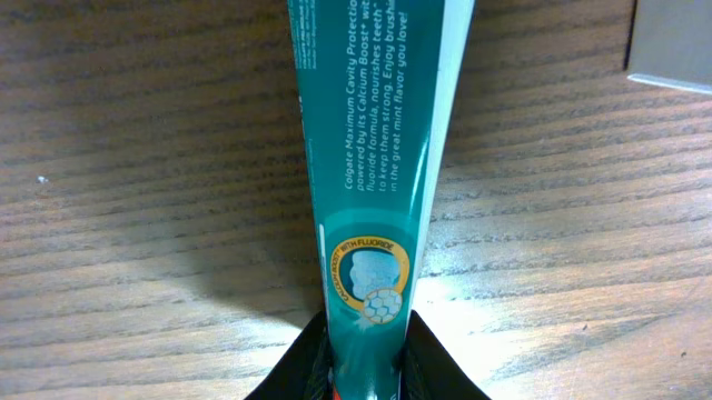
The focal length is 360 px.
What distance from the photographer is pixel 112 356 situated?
0.096 metres

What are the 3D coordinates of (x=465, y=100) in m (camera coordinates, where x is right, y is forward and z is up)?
(0.021, 0.072, 0.020)

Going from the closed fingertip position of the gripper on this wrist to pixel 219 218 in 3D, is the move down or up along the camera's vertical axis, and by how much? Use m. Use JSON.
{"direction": "up", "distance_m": 0.030}

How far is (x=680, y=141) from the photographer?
78mm

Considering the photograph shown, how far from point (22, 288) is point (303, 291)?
0.066 metres

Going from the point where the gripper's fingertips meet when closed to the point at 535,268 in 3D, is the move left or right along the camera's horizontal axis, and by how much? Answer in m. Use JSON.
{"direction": "right", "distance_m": 0.046}

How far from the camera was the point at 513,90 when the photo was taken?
0.072m

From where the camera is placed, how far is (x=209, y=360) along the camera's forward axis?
9.9 cm

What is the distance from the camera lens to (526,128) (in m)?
0.075

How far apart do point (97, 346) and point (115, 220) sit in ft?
0.133

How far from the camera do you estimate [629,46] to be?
0.227ft

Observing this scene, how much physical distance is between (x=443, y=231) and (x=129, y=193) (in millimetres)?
70

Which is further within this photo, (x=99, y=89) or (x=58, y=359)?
(x=58, y=359)

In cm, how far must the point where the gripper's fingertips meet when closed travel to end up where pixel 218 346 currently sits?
3.7

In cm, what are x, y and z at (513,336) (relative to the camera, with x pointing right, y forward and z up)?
(4.4, 10.1, -3.8)

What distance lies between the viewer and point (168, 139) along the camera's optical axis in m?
0.072

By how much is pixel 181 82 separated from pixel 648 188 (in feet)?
0.340

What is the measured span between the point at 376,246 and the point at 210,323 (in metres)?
0.059

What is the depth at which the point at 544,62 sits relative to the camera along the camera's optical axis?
0.070 meters

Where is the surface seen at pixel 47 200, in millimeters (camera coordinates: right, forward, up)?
(-66, 76, 0)

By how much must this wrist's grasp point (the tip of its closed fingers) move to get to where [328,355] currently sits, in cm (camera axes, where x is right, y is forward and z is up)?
(-0.5, -1.8, 0.1)

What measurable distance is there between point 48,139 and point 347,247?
63 millimetres

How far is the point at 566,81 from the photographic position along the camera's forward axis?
0.235 ft

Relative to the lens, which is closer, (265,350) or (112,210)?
(112,210)
